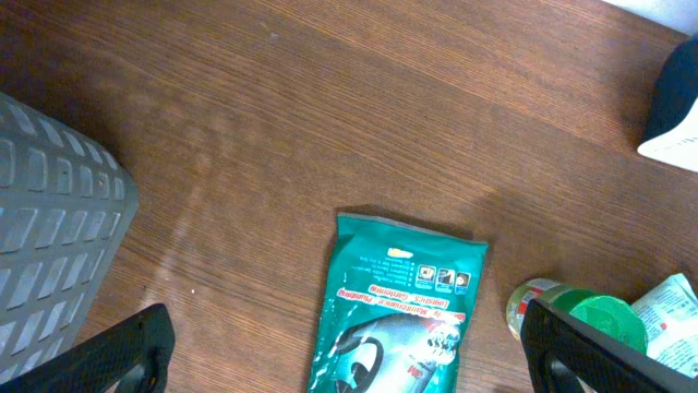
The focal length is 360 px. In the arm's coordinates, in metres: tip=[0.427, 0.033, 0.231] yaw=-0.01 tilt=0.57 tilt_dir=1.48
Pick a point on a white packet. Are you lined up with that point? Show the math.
White packet: pixel (665, 309)
Where the gripper would land: (336, 261)
Offset right in the picture ≈ 0.298 m
Offset up in the picture ≈ -0.041 m
Picture right, in the arm's axes = (cos(yaw), sin(yaw)) = (cos(-0.01), sin(-0.01)) = (1.000, -0.010)
Picture up, in the arm's axes = (-sin(yaw), cos(yaw)) = (0.010, 1.000)
Move = offset right × picture right + offset up × picture up = 0.298 × (1.000, -0.010) + (-0.041) × (0.010, 1.000) = (0.298, -0.044) m
New position = tip + move = (0.427, 0.033) + (0.298, -0.044) = (0.725, -0.011) m
Length of the move = √(0.298² + (-0.044)²) = 0.301 m
Lined up (within 0.02 m)? 0.301 ≥ 0.02, so no
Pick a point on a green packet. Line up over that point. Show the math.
Green packet: pixel (406, 269)
Where the gripper would land: (336, 261)
Offset right in the picture ≈ 0.062 m
Offset up in the picture ≈ -0.006 m
Picture right, in the arm's axes = (cos(yaw), sin(yaw)) = (cos(-0.01), sin(-0.01)) = (1.000, -0.010)
Picture up, in the arm's axes = (-sin(yaw), cos(yaw)) = (0.010, 1.000)
Move = offset right × picture right + offset up × picture up = 0.062 × (1.000, -0.010) + (-0.006) × (0.010, 1.000) = (0.062, -0.007) m
New position = tip + move = (0.427, 0.033) + (0.062, -0.007) = (0.489, 0.026) m
Length of the move = √(0.062² + (-0.007)²) = 0.062 m
Lined up before moving (within 0.02 m)? 0.062 ≥ 0.02, so no
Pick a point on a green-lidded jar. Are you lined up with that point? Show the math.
Green-lidded jar: pixel (594, 307)
Where the gripper would land: (336, 261)
Offset right in the picture ≈ 0.190 m
Offset up in the picture ≈ -0.028 m
Picture right, in the arm's axes = (cos(yaw), sin(yaw)) = (cos(-0.01), sin(-0.01)) = (1.000, -0.010)
Picture up, in the arm's axes = (-sin(yaw), cos(yaw)) = (0.010, 1.000)
Move = offset right × picture right + offset up × picture up = 0.190 × (1.000, -0.010) + (-0.028) × (0.010, 1.000) = (0.190, -0.030) m
New position = tip + move = (0.427, 0.033) + (0.190, -0.030) = (0.617, 0.003) m
Length of the move = √(0.190² + (-0.030)²) = 0.192 m
Lined up (within 0.02 m)? 0.192 ≥ 0.02, so no
